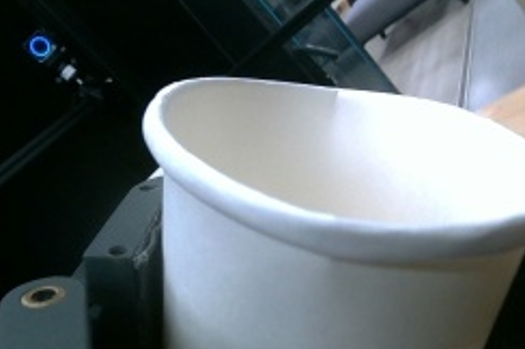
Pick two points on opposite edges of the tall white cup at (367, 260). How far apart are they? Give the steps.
Physical span ~ 4.7 cm
Endpoints: (166, 260), (517, 260)
Span in the image = 517 - 166 = 351 px
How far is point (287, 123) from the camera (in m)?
0.112
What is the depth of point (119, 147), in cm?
146.3
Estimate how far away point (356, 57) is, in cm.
195.8
